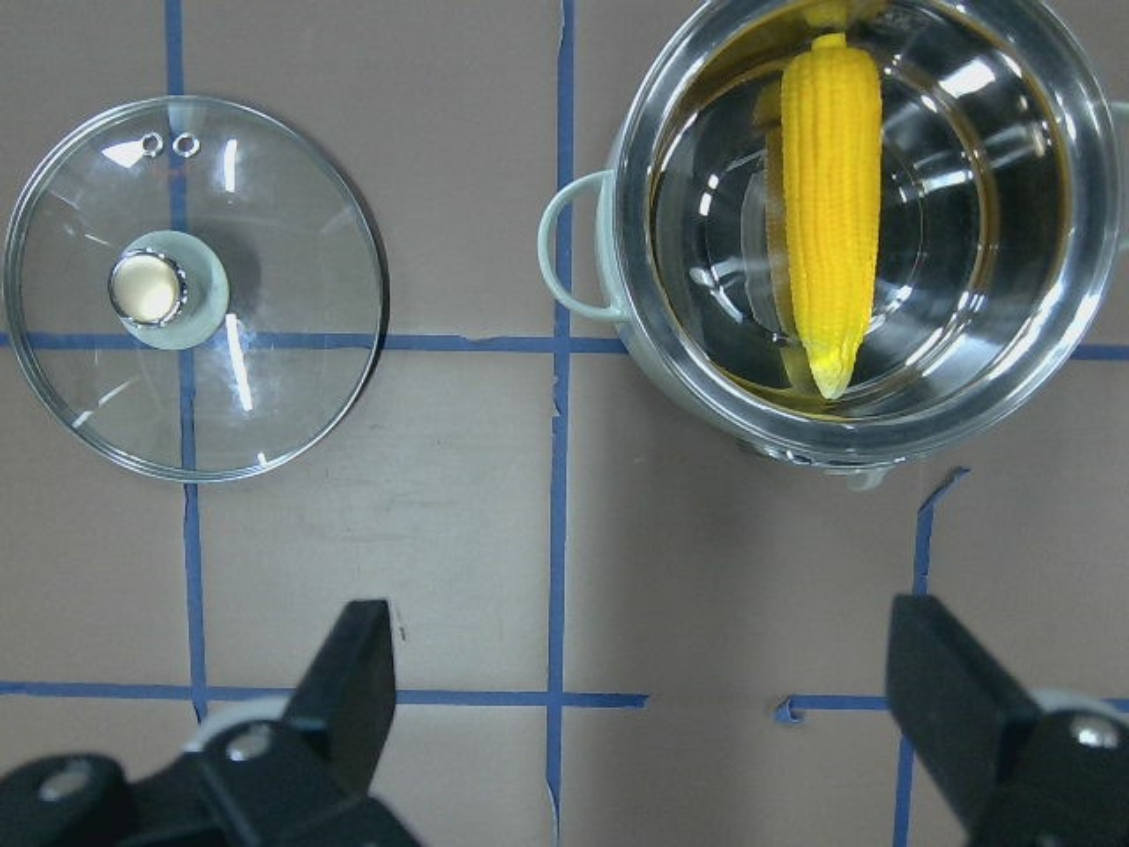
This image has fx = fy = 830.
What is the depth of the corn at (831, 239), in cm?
42.8
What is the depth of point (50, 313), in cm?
51.8
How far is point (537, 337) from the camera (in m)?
0.520
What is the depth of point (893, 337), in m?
0.469
